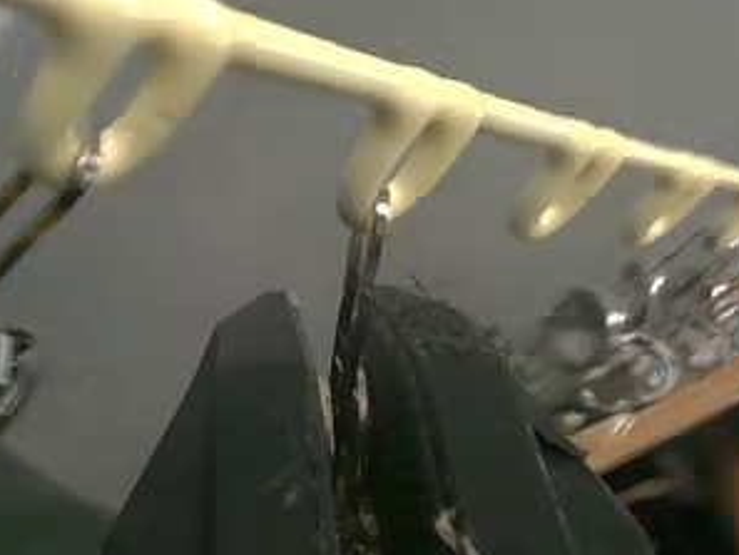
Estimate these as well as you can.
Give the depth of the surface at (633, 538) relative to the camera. 2.8 inches.
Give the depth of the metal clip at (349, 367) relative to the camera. 3.5 inches.
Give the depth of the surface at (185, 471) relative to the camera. 2.8 inches.
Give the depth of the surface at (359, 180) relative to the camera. 4.1 inches.
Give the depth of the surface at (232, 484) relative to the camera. 2.7 inches.
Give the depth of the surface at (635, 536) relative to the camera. 2.8 inches.
